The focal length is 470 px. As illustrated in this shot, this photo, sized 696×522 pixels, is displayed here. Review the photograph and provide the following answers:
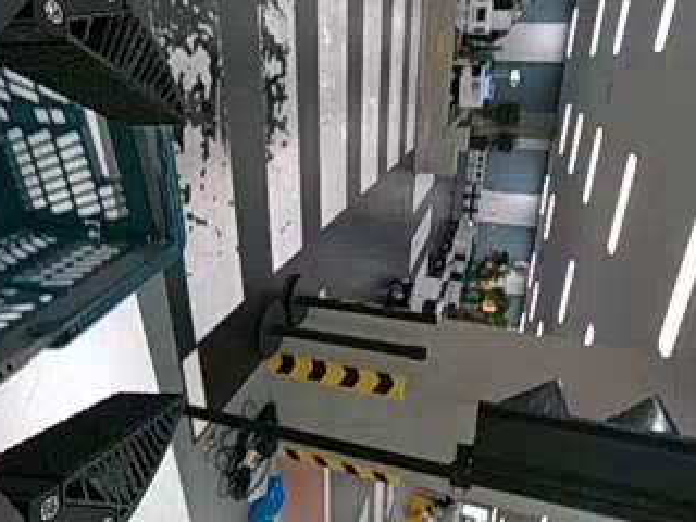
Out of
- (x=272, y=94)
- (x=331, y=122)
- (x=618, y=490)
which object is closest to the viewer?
(x=618, y=490)

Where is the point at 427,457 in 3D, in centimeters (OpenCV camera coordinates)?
(43.8, 108.5, 258.1)

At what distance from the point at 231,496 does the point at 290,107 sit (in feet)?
6.850

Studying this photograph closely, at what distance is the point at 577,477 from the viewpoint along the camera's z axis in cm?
152.8

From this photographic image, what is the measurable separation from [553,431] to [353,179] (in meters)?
2.663

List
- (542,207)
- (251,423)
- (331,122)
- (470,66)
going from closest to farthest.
(251,423) < (331,122) < (470,66) < (542,207)

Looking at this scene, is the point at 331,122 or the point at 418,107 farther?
the point at 418,107

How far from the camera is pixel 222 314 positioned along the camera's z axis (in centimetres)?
218.3

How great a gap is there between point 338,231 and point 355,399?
1.440 m

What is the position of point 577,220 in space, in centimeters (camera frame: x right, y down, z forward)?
(413.0, -72.5, 834.5)

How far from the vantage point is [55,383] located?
1.502 ft

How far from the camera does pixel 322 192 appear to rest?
125.64 inches

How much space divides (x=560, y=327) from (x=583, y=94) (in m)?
4.734

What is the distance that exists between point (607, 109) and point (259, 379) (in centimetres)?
702.1

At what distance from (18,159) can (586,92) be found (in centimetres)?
1057.9

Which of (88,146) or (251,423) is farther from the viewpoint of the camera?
(251,423)

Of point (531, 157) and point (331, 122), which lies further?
point (531, 157)

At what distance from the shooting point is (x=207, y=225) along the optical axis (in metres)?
1.976

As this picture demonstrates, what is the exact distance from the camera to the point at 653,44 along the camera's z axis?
5217mm

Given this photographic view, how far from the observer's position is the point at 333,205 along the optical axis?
345.3cm

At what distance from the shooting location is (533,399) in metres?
1.720

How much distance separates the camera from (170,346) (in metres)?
1.841

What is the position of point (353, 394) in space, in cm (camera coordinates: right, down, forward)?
(3.2, 74.1, 261.2)
